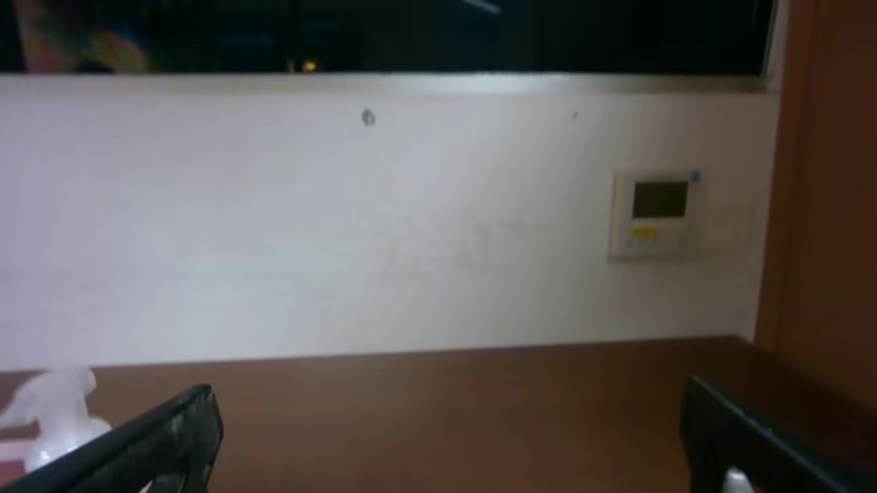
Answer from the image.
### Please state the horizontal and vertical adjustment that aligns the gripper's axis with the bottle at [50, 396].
left 9.0 inches, then down 4.6 inches

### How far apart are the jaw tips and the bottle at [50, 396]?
11.2 inches

